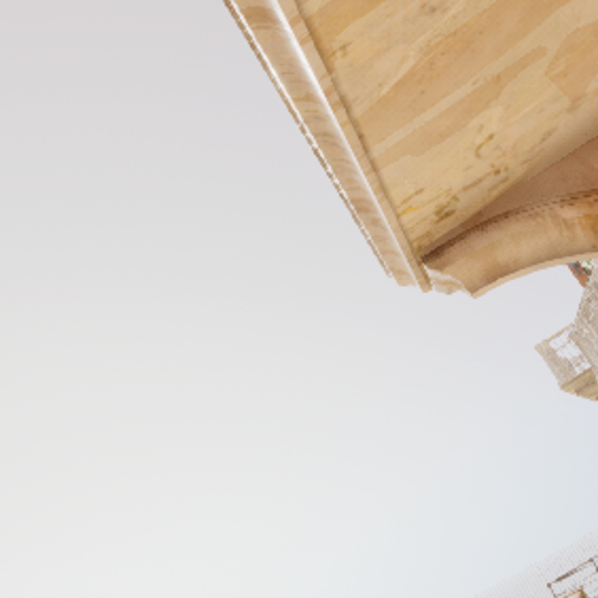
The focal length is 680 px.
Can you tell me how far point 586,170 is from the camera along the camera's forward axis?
82.7 inches

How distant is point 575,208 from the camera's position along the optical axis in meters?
2.06

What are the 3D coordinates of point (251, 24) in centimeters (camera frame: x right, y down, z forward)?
(-8, -50, 140)

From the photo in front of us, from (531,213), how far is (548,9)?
653 millimetres

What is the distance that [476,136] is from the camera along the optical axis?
1.84 meters

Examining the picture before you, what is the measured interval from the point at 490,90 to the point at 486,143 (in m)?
0.20

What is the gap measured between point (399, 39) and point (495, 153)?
0.61m

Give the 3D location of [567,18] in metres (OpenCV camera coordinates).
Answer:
(0.61, -0.61, 1.63)

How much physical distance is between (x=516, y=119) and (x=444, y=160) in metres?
0.22

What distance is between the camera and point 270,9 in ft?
4.38

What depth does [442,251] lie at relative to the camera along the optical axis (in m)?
2.15

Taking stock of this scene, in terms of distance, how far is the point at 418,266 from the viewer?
2.29m

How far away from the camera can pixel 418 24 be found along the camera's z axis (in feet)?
4.75

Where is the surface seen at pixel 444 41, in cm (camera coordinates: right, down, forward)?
(31, -52, 152)

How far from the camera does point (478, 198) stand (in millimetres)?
2107

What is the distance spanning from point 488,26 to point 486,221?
70 centimetres

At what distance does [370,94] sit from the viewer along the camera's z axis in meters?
1.54
